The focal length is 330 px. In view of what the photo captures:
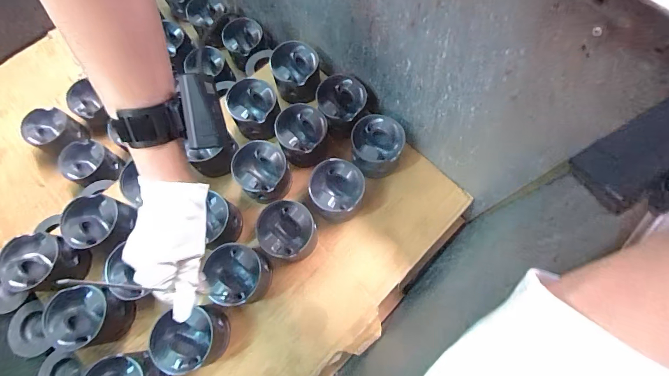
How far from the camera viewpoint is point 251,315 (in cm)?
52.4

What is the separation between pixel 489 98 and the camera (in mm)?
397

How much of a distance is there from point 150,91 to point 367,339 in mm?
436

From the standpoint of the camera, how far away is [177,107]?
0.31 meters

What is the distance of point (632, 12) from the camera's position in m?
0.24

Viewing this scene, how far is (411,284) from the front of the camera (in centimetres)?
59.9

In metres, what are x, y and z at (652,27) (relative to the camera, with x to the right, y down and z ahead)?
(0.229, -0.115, 0.235)

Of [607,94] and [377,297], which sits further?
[377,297]

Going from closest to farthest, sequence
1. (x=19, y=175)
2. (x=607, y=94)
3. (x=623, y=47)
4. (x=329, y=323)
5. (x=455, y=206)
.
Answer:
(x=623, y=47), (x=607, y=94), (x=329, y=323), (x=455, y=206), (x=19, y=175)

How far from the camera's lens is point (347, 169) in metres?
0.53

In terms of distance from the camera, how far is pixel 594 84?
29.2 cm

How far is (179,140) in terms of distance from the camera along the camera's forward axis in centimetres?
32.1

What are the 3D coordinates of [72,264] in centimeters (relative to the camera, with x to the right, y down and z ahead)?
(-41.3, 12.0, 51.9)

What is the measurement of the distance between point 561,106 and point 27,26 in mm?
1092

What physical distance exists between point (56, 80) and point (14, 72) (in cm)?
9.3

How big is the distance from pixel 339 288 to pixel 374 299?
2.29 inches

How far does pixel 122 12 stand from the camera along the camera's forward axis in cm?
26.7

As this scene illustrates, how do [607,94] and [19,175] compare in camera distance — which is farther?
[19,175]

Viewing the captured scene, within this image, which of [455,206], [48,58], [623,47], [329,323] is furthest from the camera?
[48,58]

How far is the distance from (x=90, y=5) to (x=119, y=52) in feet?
0.12

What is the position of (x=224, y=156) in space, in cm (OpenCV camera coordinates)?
(-20.1, -5.7, 60.1)

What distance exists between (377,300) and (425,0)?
1.373 ft

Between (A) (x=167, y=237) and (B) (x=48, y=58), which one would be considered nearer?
(A) (x=167, y=237)
